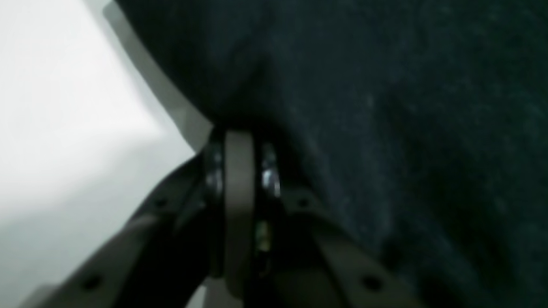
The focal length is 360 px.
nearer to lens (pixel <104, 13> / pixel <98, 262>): pixel <98, 262>
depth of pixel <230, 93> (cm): 11.1
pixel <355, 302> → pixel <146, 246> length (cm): 4.1
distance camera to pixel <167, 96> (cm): 11.7
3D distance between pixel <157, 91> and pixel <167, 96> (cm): 0.4
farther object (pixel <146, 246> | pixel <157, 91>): pixel <157, 91>
